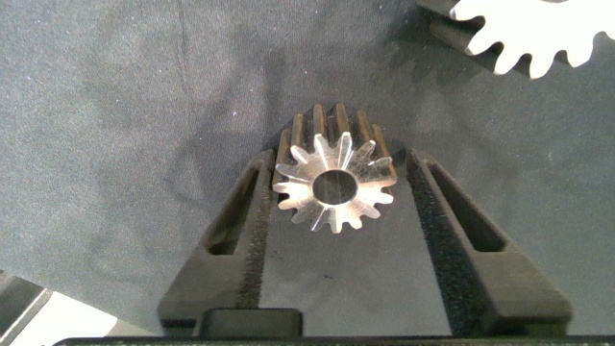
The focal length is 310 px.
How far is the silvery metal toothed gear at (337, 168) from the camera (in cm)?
10.2
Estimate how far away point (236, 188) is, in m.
0.10
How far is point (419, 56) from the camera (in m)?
0.10
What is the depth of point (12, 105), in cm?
11.4
